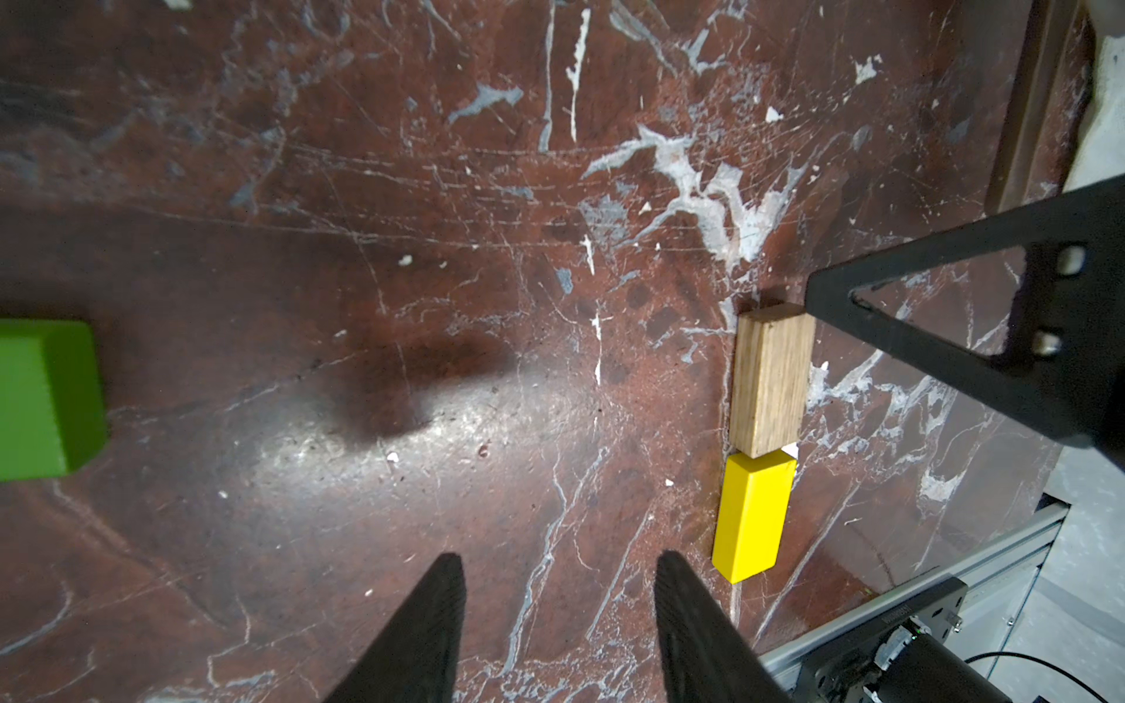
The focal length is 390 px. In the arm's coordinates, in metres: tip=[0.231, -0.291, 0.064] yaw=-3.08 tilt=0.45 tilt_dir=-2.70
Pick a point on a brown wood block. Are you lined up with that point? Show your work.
Brown wood block: pixel (775, 330)
Where the gripper would land: (499, 456)
Gap right in the picture: about 0.109 m
Gap up in the picture: about 0.036 m
Picture right, in the arm's axes = (cos(yaw), sin(yaw)) = (cos(-3.08), sin(-3.08)) = (-0.998, -0.062)
Picture up, in the arm's axes = (-sin(yaw), cos(yaw)) = (0.062, -0.998)
Move = gap right * picture right + gap up * picture up = 0.109 * (-0.998, -0.062) + 0.036 * (0.062, -0.998) = (-0.107, -0.043) m
New position = tip + move = (0.231, -0.291) + (-0.107, -0.043) = (0.124, -0.334) m
Distance to move = sqrt((-0.107)^2 + (-0.043)^2) = 0.115 m
Lined up (within 0.02 m)? 0.115 >= 0.02, so no
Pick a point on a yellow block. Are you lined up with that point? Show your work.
Yellow block: pixel (759, 479)
Where the gripper would land: (499, 456)
Gap right in the picture: about 0.115 m
Gap up in the picture: about -0.031 m
Picture right, in the arm's axes = (cos(yaw), sin(yaw)) = (cos(-3.08), sin(-3.08)) = (-0.998, -0.062)
Picture up, in the arm's axes = (-sin(yaw), cos(yaw)) = (0.062, -0.998)
Move = gap right * picture right + gap up * picture up = 0.115 * (-0.998, -0.062) + (-0.031) * (0.062, -0.998) = (-0.117, 0.024) m
New position = tip + move = (0.231, -0.291) + (-0.117, 0.024) = (0.114, -0.267) m
Distance to move = sqrt((-0.117)^2 + 0.024^2) = 0.119 m
Lined up (within 0.02 m)? 0.119 >= 0.02, so no
